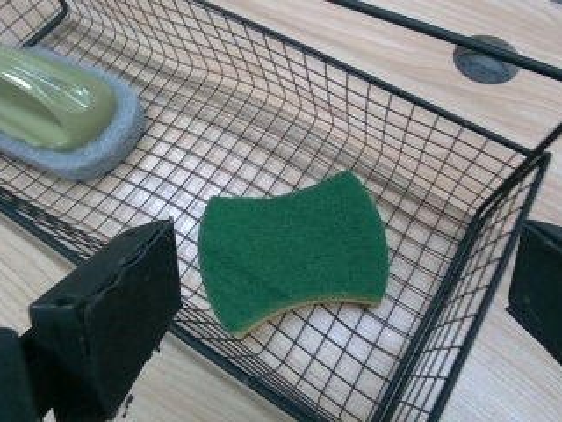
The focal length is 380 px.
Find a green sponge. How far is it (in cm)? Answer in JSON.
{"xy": [292, 248], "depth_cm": 20.4}
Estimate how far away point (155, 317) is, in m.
0.080
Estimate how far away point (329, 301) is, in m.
0.200
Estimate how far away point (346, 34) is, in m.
0.303
